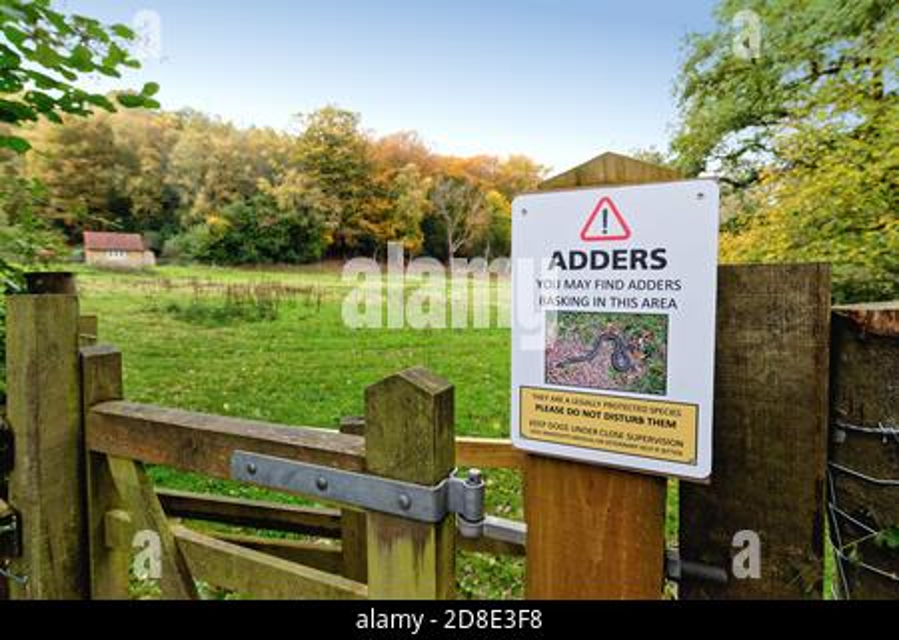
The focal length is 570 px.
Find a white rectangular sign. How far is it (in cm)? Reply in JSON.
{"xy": [616, 325], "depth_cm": 63.4}
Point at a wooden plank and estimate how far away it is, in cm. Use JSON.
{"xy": [594, 499], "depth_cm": 66.0}
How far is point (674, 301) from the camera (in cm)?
60.7
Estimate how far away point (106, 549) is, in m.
0.918
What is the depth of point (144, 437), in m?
0.835
